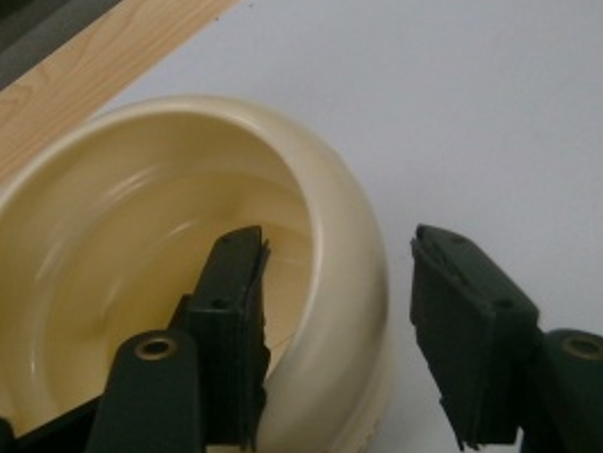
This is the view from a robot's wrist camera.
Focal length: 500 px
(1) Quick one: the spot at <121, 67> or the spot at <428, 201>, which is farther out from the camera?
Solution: The spot at <121, 67>.
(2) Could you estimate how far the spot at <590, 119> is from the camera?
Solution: 20.9 cm.
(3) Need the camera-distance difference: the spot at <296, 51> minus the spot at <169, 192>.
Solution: 10.4 cm.
